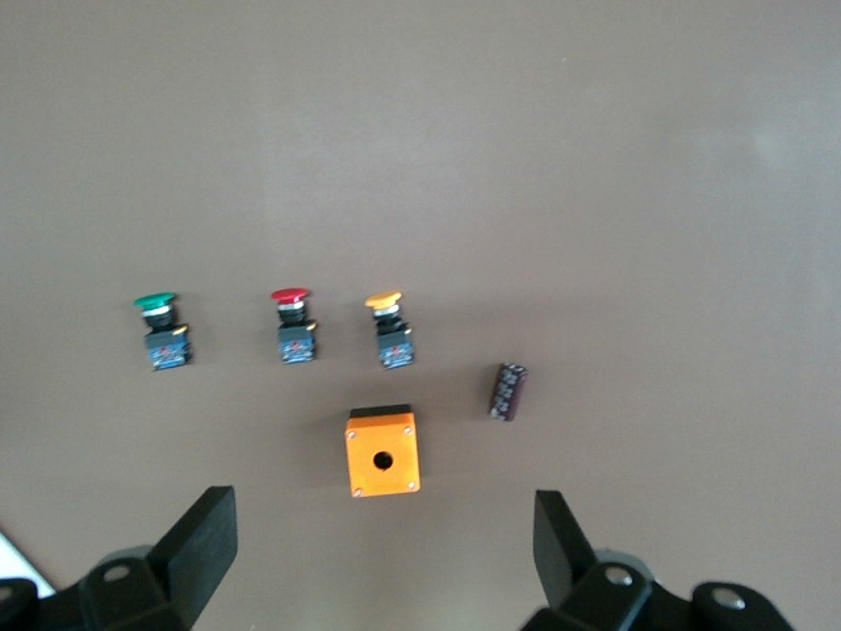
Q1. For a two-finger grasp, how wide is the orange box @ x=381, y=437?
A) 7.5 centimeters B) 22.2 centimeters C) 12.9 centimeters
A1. A

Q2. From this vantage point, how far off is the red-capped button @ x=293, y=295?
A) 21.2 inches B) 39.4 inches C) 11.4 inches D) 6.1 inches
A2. A

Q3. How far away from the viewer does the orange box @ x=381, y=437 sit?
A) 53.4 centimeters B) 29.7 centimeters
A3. A

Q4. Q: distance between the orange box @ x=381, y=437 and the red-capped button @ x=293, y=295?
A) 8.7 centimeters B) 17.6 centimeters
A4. B

